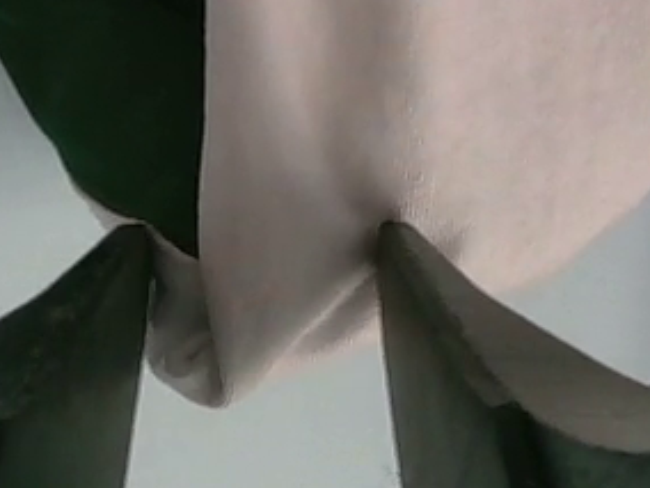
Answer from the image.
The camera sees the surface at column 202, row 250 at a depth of 13 cm.
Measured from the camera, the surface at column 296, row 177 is 13 cm away.
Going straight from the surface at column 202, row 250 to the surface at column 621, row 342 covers 29 cm.
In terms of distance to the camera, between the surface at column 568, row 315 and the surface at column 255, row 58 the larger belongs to the surface at column 568, row 315.
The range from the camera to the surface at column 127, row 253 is 13 cm.
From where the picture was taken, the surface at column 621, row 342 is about 39 cm away.
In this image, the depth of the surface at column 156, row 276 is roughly 14 cm.
